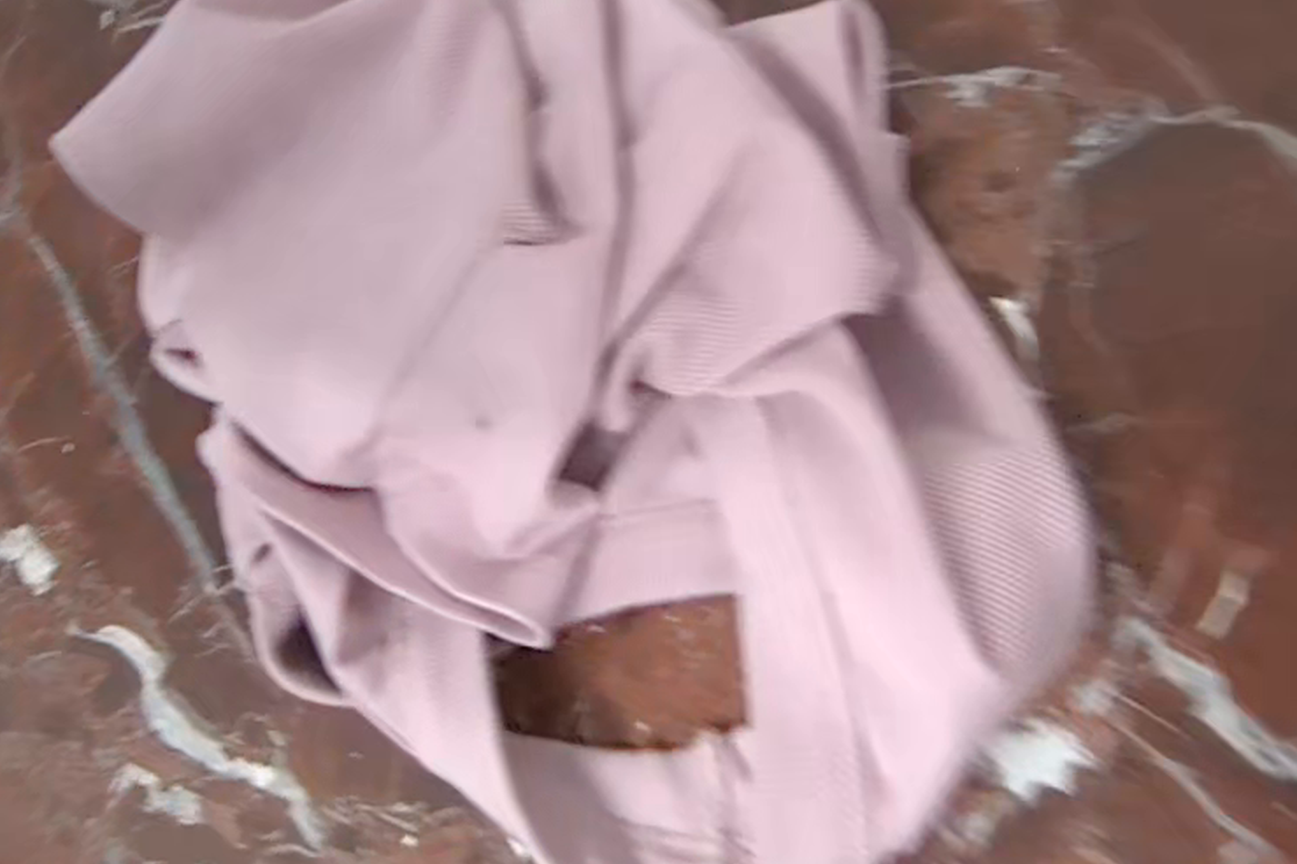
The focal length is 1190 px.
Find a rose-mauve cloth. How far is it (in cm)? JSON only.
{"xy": [551, 292], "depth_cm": 29.6}
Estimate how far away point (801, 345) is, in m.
0.287
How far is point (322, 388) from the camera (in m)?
0.316
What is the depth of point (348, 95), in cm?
37.2
